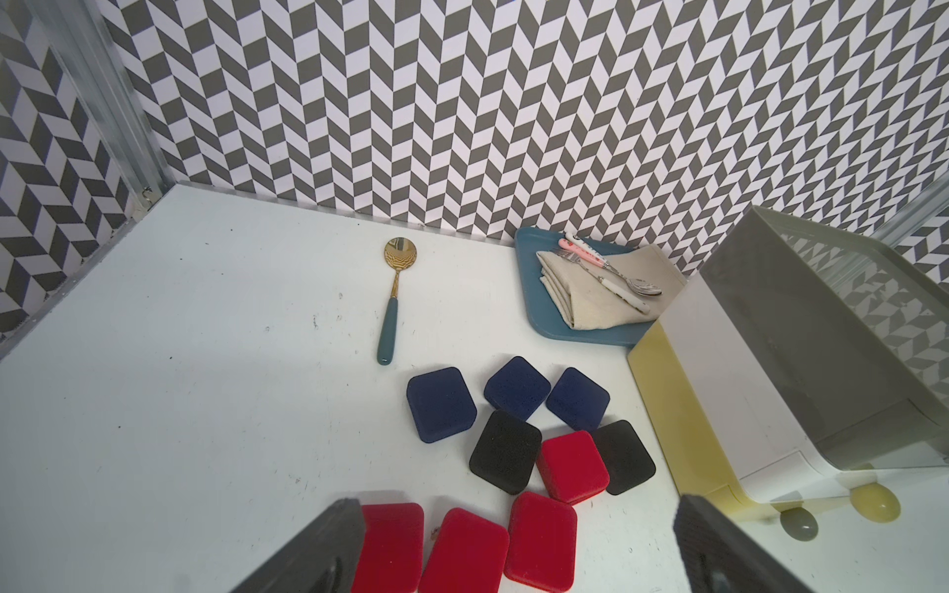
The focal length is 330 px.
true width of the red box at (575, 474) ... 6 cm
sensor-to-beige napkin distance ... 45 cm
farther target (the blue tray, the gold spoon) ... The blue tray
